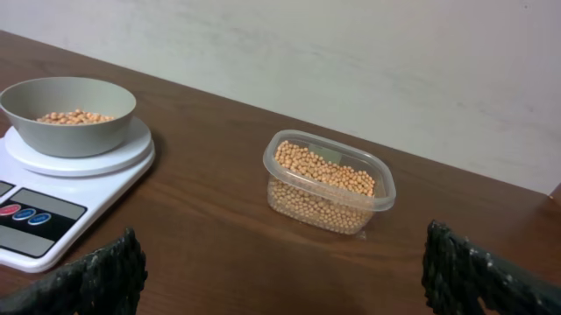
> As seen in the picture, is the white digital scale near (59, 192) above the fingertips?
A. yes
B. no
A.
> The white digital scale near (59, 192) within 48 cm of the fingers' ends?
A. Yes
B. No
A.
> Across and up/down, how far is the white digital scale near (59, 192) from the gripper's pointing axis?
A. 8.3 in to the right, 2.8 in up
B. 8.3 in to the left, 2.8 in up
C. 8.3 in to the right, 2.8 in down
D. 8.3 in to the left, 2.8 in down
D.
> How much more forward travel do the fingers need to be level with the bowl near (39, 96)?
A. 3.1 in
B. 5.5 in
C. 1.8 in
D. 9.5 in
D.
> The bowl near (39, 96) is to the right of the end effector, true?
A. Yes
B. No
B.
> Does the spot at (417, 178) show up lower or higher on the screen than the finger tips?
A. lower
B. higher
B.
